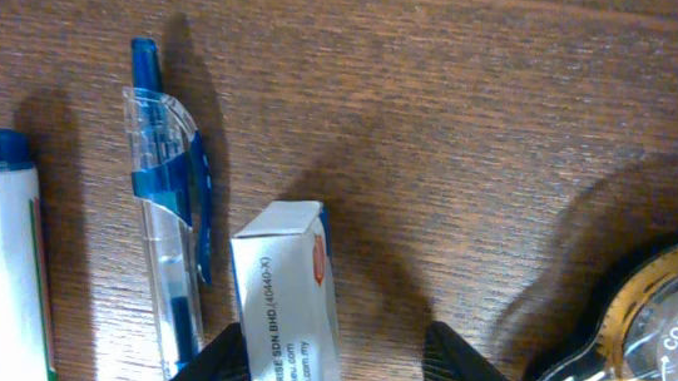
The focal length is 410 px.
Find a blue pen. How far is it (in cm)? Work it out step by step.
Location: (168, 156)
Edges: (140, 211), (209, 200)
Span in pixels = √((209 − 140)² + (211 − 200)²) = 70 px
Real span ≈ 1.5 cm
Depth = focal length × real span ÷ span in pixels = 410 × 1.5 ÷ 70 = 8.8 cm
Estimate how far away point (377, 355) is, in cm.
10.1
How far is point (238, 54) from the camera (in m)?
0.092
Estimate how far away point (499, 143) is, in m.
0.090
